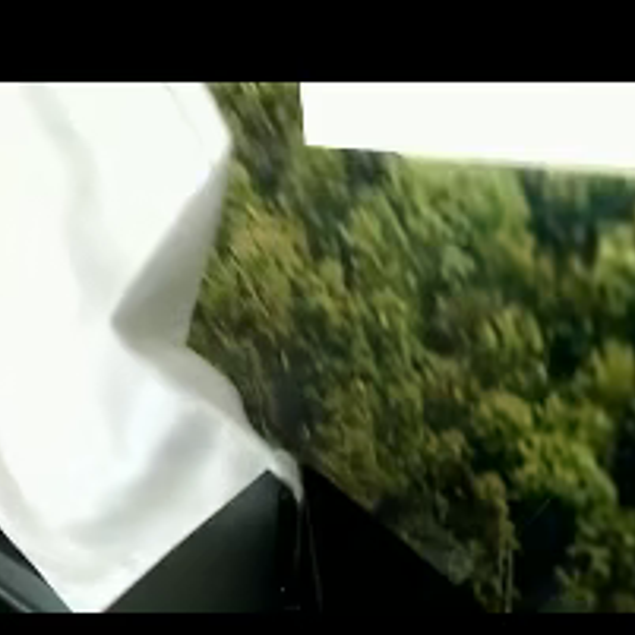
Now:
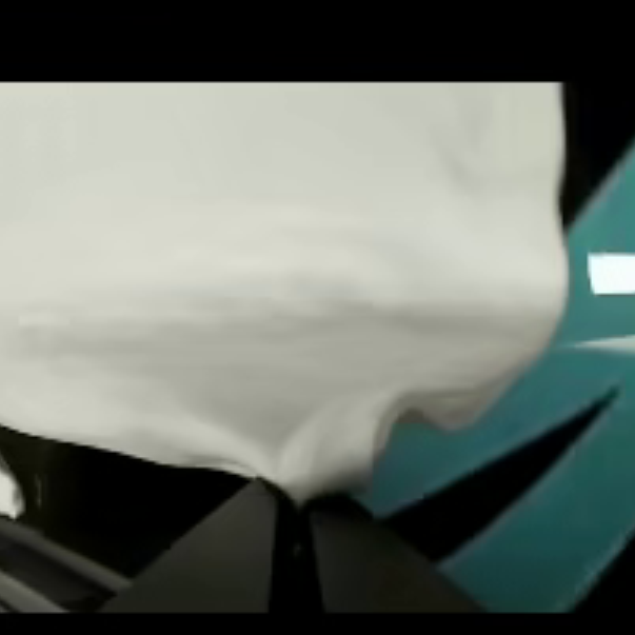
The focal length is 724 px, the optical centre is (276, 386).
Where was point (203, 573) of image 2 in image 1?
on the gripper
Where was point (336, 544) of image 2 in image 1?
on the gripper
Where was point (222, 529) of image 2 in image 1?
on the gripper
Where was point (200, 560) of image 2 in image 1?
on the gripper
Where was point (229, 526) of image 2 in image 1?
on the gripper
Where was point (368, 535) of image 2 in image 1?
on the gripper
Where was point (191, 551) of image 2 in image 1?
on the gripper
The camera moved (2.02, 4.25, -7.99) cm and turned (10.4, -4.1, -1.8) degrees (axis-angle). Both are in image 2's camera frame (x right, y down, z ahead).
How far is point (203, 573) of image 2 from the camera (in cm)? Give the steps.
In image 1: it moves with the camera, so can't triangulate
Depth: about 13.7 cm
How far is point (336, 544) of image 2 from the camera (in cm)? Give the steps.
In image 1: it moves with the camera, so can't triangulate
Depth: about 14.5 cm
